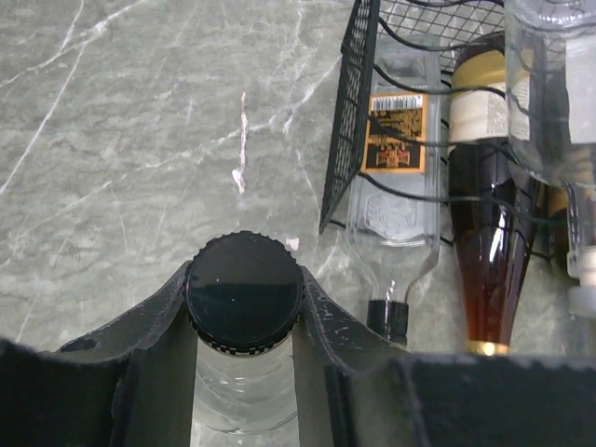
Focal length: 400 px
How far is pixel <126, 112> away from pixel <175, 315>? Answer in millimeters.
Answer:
around 338 mm
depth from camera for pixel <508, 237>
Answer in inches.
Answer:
around 13 in
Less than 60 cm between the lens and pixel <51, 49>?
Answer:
yes
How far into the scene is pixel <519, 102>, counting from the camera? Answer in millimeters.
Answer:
around 255 mm
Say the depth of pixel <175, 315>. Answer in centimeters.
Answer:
around 9 cm
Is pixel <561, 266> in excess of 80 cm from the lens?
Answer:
no
